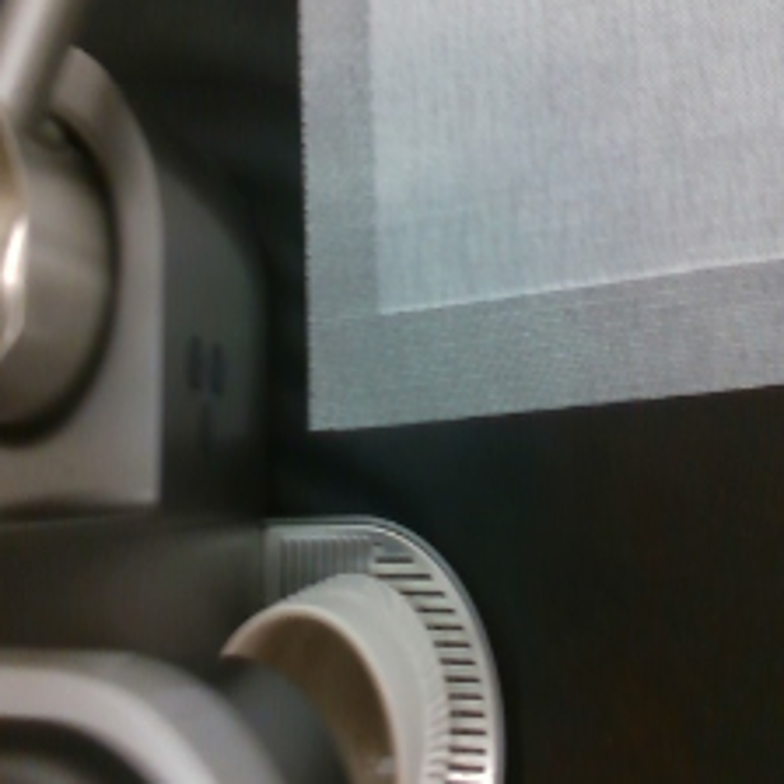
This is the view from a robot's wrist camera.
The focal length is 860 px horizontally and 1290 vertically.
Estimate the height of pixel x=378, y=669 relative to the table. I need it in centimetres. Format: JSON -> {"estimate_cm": 10.9}
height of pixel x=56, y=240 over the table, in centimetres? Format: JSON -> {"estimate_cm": 16.5}
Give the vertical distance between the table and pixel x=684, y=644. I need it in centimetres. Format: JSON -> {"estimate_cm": 0.0}
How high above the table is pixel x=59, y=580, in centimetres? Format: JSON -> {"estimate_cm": 19.5}
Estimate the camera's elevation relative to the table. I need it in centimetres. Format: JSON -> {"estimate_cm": 45.7}
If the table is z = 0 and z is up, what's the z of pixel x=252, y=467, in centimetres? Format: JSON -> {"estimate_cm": 3.1}
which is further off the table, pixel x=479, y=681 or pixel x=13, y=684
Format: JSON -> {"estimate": "pixel x=13, y=684"}
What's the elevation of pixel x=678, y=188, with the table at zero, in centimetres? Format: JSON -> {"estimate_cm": 0.0}
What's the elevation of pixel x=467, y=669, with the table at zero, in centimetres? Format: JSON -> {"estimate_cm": 2.2}
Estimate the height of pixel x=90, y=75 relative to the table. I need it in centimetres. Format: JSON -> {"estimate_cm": 13.3}
